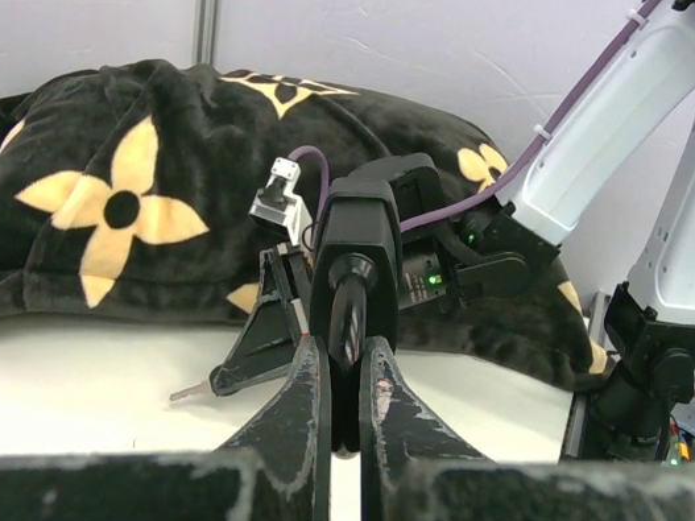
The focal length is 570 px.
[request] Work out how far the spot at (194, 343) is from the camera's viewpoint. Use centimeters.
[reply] approximately 56 cm
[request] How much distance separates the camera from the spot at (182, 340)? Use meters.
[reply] approximately 0.56 m
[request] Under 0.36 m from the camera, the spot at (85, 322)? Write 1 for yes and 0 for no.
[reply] 0
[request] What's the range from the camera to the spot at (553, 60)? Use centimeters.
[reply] approximately 76 cm
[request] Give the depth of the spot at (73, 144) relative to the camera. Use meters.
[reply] approximately 0.53 m
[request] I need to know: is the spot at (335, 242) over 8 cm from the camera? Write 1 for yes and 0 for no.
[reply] 1
